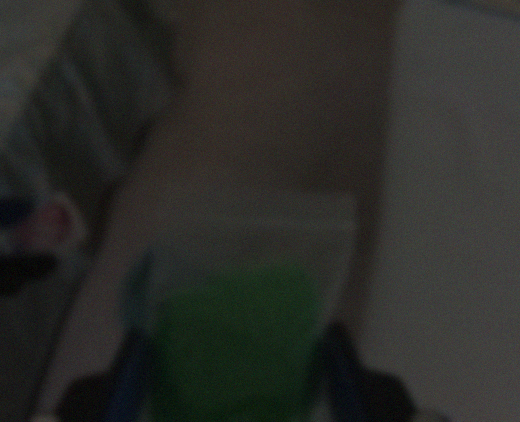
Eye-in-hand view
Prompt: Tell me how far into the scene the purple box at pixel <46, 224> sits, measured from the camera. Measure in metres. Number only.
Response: 0.21

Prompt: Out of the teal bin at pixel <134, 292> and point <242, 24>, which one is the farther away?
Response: point <242, 24>

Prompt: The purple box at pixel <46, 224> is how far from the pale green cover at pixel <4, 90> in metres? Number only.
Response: 0.69

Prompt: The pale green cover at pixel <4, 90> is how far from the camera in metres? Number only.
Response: 0.74

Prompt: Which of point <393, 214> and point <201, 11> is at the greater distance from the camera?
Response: point <201, 11>

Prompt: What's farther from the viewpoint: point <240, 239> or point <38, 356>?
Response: point <38, 356>

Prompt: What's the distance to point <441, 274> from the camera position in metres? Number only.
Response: 0.21

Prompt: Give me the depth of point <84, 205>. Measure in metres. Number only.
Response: 0.99

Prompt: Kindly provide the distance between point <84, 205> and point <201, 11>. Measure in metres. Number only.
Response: 0.84

